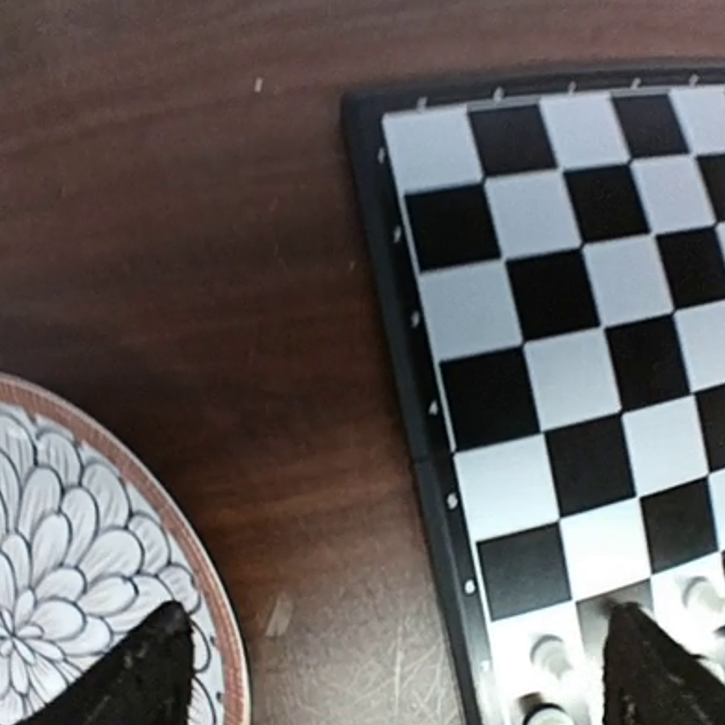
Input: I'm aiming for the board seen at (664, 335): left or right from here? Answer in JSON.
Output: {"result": "right"}
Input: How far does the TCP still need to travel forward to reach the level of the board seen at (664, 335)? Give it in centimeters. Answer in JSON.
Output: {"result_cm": 14}
